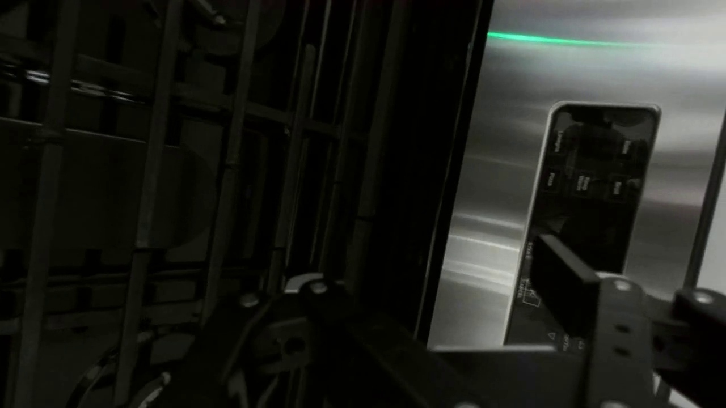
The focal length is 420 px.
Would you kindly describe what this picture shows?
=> A close view of a brushed metal appliance front with a dark control panel, beside a dark area with rack-like bars, with black gripper parts in the foreground.
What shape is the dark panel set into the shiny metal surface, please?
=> Rectangular with rounded corners
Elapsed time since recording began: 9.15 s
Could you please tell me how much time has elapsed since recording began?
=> 9.15 seconds have elapsed since recording began.
Of pixel (532, 263) and the spot seen at (595, 215), which sits deeper in the scene?
=> the spot seen at (595, 215)
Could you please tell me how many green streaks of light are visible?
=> One
For this image, determine the depth of pixel (325, 34). Measure in metres. Roughly is fine.
=> 0.34 m
